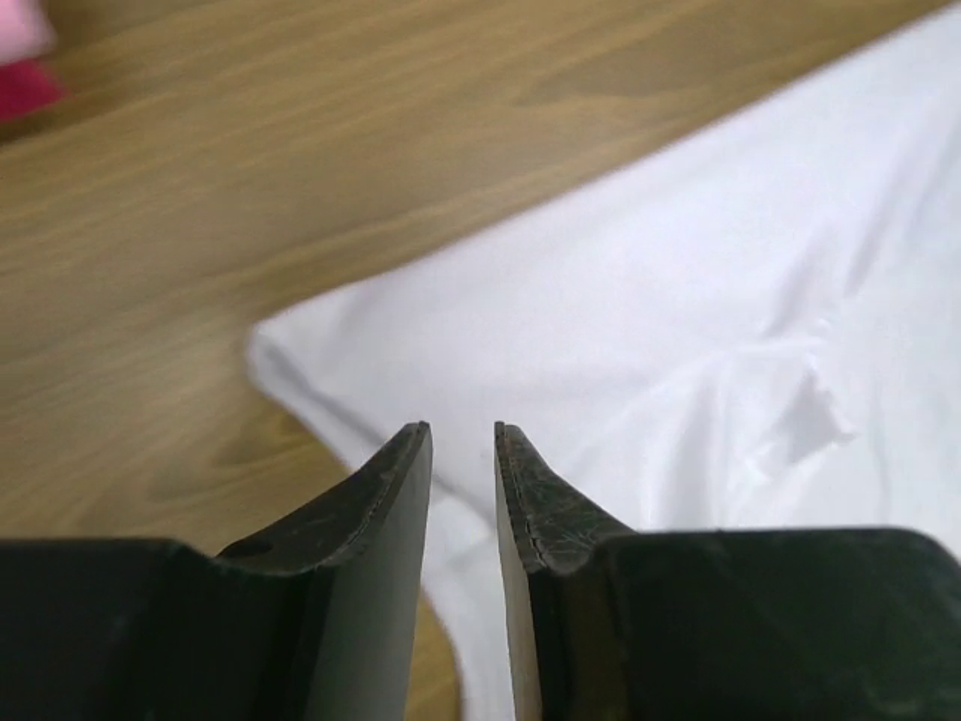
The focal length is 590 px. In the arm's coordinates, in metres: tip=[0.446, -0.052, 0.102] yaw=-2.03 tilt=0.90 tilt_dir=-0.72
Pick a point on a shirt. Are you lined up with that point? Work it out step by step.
Shirt: at (676, 286)
Spot straight below the gripper: (405, 404)
Offset right in the image ~ 0.124 m
Offset up in the image ~ 0.049 m
Image right, in the arm's axes = (cos(yaw), sin(yaw)) = (cos(-2.03), sin(-2.03)) = (-0.443, -0.896)
Image up, in the arm's axes = (-sin(yaw), cos(yaw)) = (0.896, -0.443)
Move = offset right * image right + offset up * image up = 0.124 * (-0.443, -0.896) + 0.049 * (0.896, -0.443) = (-0.011, -0.133) m
Goal = tip + move = (0.446, -0.052) + (-0.011, -0.133) = (0.435, -0.185) m
Distance to move = sqrt((-0.011)**2 + (-0.133)**2) = 0.133 m
Lined up (within 0.02 m)? 0.133 >= 0.02, so no
